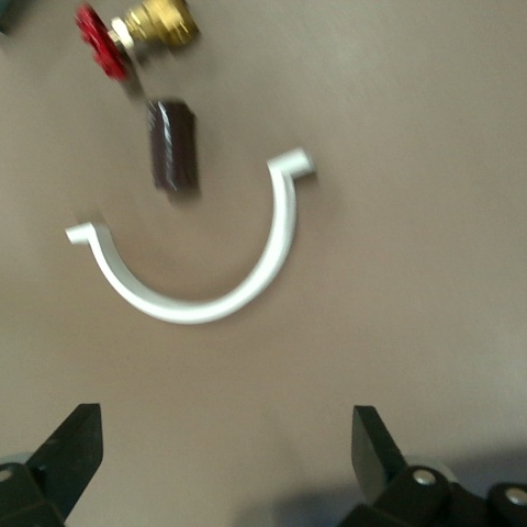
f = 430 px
The brass valve sits toward which compass direction, east or west, if this photo was taken with the camera level and looking south?
Answer: East.
Does a band rising from the image's bottom edge touch the brass valve before it touches the dark brown cylinder at (171,144)?
Answer: No.
As the wrist camera sees it, which direction, right or left, brings the gripper toward contact with the brass valve?
Answer: Left.
